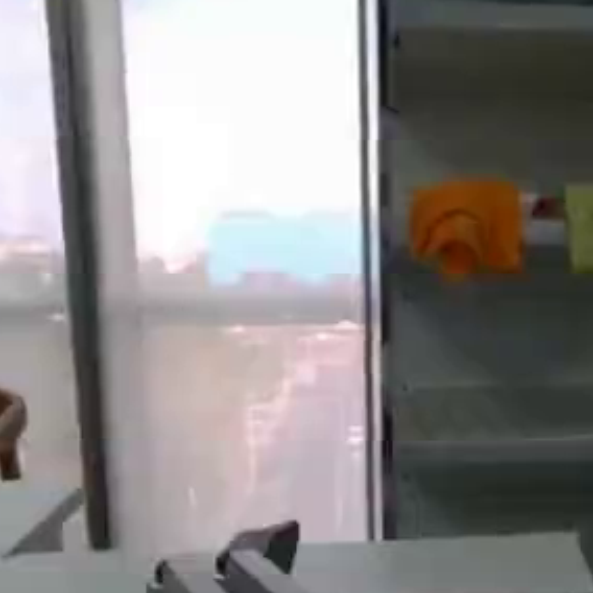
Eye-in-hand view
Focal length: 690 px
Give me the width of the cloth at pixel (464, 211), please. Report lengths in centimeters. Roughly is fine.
18
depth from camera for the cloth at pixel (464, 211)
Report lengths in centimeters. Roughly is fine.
110
